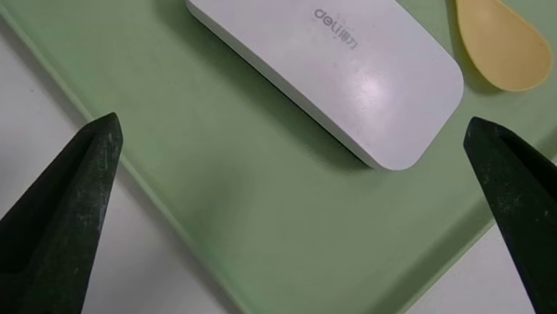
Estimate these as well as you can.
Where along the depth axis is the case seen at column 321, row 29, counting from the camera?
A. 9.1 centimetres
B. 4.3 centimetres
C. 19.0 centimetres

C

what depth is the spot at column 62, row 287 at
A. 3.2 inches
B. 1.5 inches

A

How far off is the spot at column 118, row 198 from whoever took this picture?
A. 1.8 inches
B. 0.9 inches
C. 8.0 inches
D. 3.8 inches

C

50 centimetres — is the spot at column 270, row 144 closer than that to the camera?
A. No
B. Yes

B

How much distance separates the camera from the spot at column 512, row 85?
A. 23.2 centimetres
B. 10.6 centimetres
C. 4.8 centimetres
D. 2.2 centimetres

A

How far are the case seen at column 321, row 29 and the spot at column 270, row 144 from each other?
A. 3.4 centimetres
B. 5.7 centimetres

B

